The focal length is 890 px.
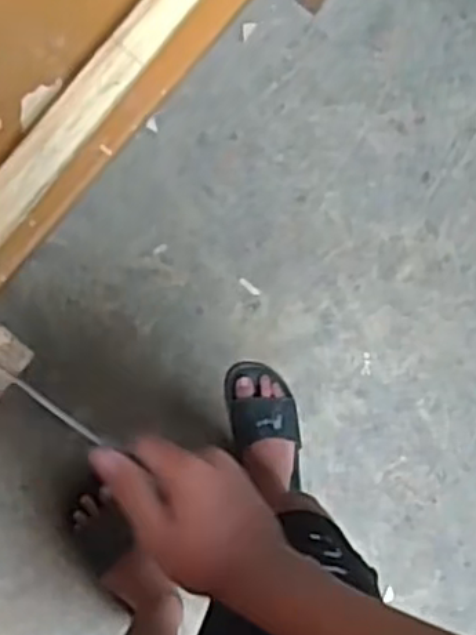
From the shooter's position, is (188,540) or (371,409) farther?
(371,409)

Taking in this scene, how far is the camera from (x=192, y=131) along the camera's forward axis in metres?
1.44

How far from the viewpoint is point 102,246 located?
4.567ft

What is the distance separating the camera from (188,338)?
56.12 inches

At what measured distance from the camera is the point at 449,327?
1.50 metres

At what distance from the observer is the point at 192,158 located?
1.43m

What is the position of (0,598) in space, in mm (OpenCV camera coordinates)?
(-368, 435, 1333)

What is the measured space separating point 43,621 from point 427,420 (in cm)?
70.4

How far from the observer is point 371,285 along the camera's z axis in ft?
4.87

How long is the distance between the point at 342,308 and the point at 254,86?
0.37 metres

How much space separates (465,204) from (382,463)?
0.45 m

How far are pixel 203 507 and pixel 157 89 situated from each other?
291 mm

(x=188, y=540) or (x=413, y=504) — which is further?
(x=413, y=504)

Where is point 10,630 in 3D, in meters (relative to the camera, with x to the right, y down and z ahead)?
(-0.354, 0.484, 1.327)

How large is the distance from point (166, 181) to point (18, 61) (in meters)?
0.80

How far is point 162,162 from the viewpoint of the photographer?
141.5 cm

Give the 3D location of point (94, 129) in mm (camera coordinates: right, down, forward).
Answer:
(-92, -118, 597)

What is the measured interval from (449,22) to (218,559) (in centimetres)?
122.8

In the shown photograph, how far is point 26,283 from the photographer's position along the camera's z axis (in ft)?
4.45

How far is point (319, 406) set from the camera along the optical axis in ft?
4.74
